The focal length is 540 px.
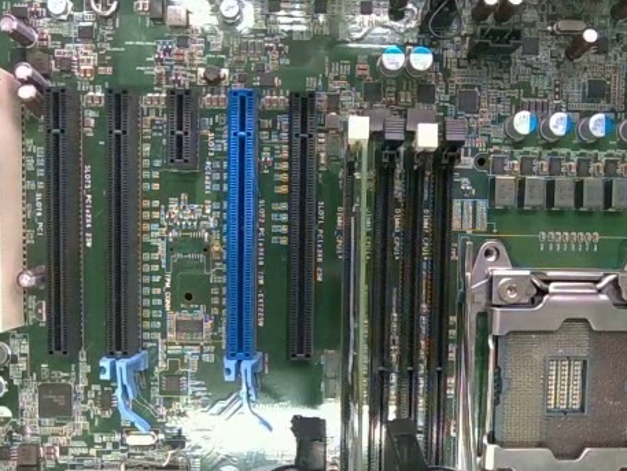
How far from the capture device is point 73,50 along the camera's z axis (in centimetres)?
19.2

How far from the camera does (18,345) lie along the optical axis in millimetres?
192

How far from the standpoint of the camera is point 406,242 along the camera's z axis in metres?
0.189

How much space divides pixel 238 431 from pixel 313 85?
4.92 inches

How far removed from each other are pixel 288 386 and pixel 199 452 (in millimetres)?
40

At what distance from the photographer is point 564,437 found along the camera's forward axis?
18.6 cm

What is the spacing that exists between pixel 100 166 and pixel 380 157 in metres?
0.097

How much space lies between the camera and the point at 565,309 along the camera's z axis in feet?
0.597

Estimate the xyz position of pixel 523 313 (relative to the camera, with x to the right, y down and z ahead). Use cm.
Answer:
(7.3, 2.7, 18.2)

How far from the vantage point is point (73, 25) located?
192 mm

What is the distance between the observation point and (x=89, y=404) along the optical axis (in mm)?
191

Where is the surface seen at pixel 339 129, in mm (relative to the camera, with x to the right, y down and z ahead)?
(9, -37, 191)

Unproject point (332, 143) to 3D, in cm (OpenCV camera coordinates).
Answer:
(0.7, -3.2, 19.1)

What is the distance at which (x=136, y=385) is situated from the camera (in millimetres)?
189

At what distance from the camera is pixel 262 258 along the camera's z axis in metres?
0.191

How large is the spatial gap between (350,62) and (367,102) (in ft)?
0.049

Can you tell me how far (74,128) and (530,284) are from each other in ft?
0.542

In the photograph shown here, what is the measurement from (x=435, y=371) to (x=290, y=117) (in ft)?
0.335
